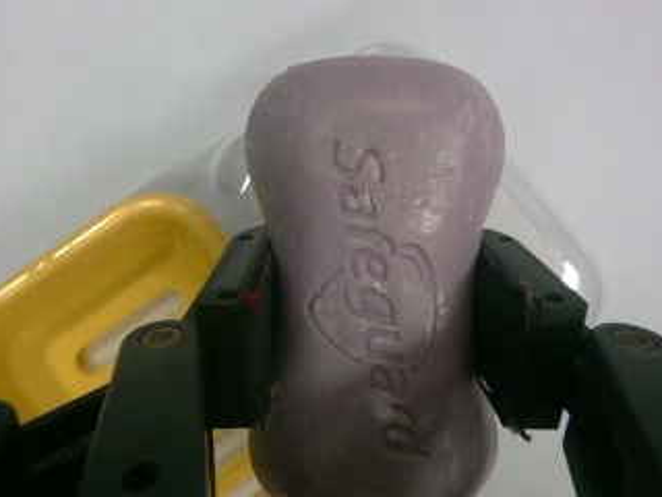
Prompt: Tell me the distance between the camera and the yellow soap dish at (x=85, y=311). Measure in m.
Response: 0.158 meters

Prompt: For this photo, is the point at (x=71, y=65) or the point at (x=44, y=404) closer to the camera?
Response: The point at (x=44, y=404)

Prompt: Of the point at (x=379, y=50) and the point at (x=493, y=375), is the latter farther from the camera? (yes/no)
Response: No

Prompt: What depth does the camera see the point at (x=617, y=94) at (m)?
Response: 0.182 meters

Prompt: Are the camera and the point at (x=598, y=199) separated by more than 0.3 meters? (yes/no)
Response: No

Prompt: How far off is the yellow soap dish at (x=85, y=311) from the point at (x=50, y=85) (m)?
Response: 0.089 meters

